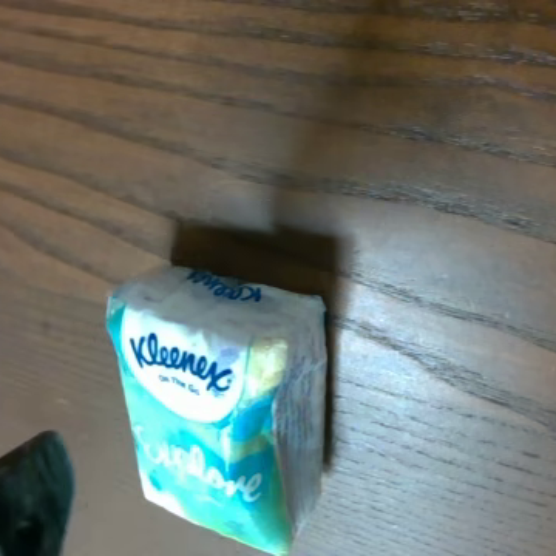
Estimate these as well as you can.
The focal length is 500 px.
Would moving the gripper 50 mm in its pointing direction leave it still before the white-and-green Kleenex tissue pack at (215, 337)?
no

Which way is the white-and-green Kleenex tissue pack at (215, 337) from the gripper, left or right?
left

